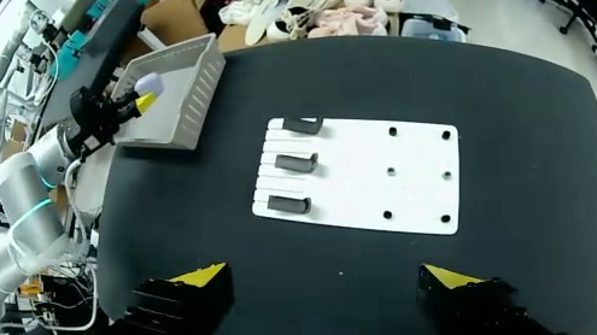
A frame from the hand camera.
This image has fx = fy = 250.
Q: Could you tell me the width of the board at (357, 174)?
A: 16.0 centimeters
